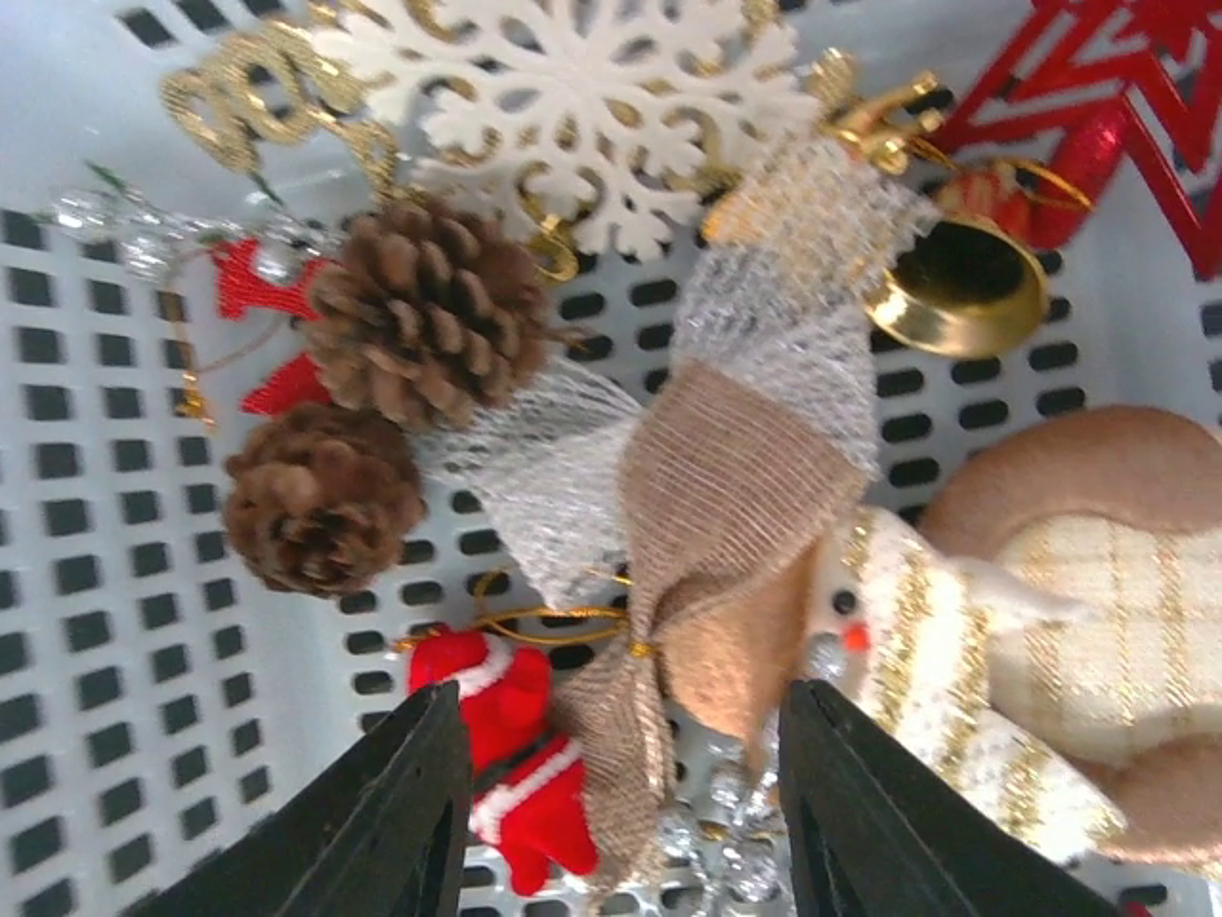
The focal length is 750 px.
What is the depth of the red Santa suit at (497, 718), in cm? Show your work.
Real size: about 5.0 cm
Edge pixels: (459, 632), (563, 866)
Size in pixels = sqrt((563 - 459)^2 + (866 - 632)^2) = 256 px
Distance = focal length * real size / size in pixels = 750 * 5.0 / 256 = 14.6 cm
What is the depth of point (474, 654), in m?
0.152
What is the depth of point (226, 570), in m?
0.161
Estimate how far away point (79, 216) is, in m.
0.137
